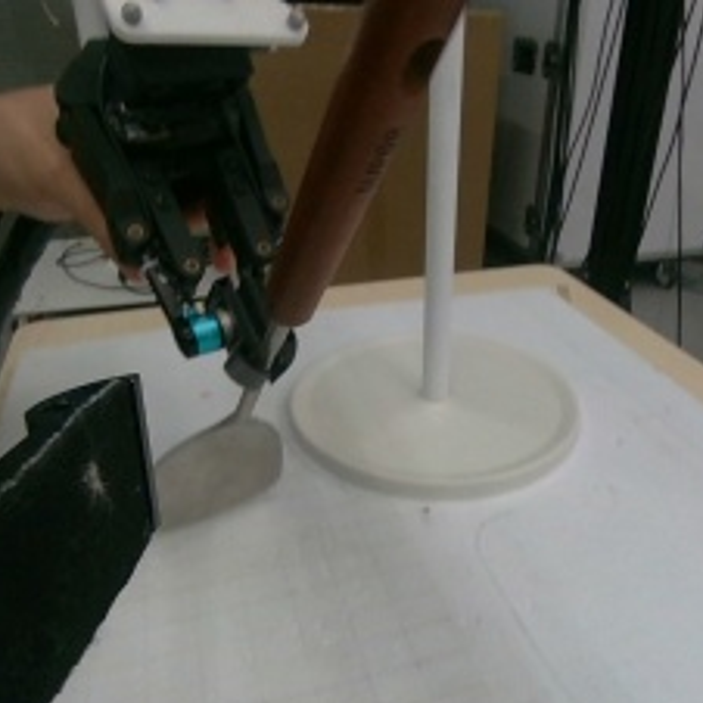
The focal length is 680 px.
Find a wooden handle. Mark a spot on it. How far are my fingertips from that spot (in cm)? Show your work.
Where the fingertips would meet: pixel (456, 411), depth ~ 11.2 cm
Wooden handle: pixel (374, 101), depth ~ 14.0 cm
Forward = object depth - fingertip depth = 14.0 - 11.2 = 2.8 cm
Right of the fingertips ~ -1.5 cm
Down from the fingertips ~ -6.3 cm
Distance = sqrt(forward**2 + right**2 + down**2) = sqrt(2.8**2 + (-1.5)**2 + (-6.3)**2) = 7.1 cm
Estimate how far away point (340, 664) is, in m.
0.31
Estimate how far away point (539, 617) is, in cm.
33.6
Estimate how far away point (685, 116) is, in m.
2.15
